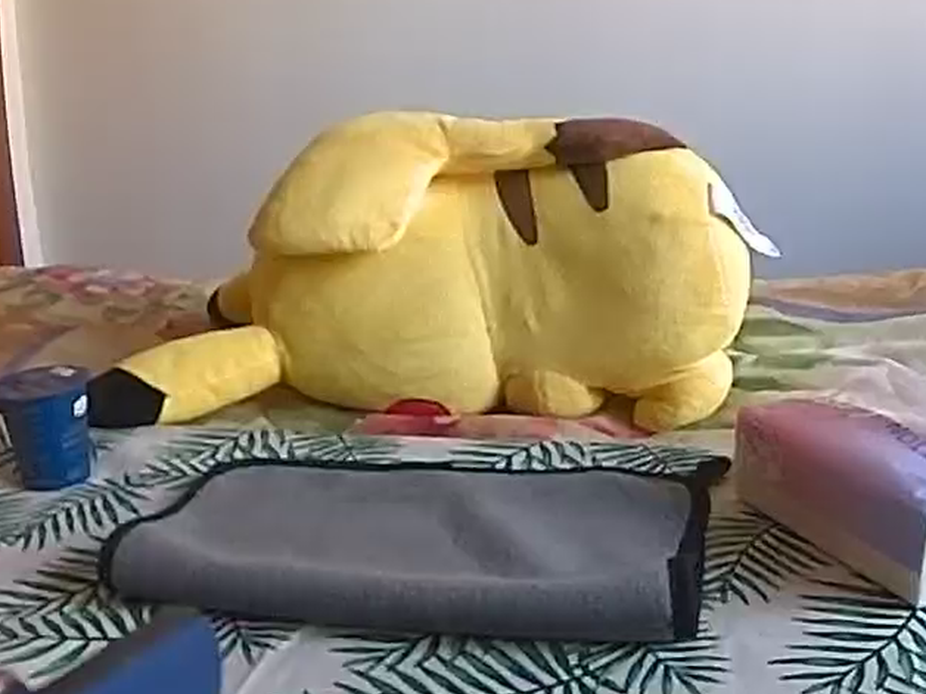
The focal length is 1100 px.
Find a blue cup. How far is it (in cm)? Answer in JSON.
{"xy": [43, 405], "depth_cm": 61.5}
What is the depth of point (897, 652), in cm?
46.2
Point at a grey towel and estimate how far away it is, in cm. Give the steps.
Pixel: (338, 545)
Opposite edges: (103, 552), (701, 550)
Size in pixels = sqrt((701 - 103)^2 + (552 - 550)^2) = 598 px
True size: about 30.0 cm
Depth = focal length * true size / size in pixels = 1100 * 30.0 / 598 = 55.2 cm
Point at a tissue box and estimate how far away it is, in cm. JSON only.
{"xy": [886, 464], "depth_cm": 51.5}
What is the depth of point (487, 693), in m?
0.441
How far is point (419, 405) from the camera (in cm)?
79.2
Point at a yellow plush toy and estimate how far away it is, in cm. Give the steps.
Pixel: (469, 265)
Opposite edges: (431, 401), (433, 113)
Size in pixels = sqrt((433 - 431)^2 + (401 - 113)^2) = 288 px
True size: about 21.7 cm
Depth = focal length * true size / size in pixels = 1100 * 21.7 / 288 = 82.9 cm
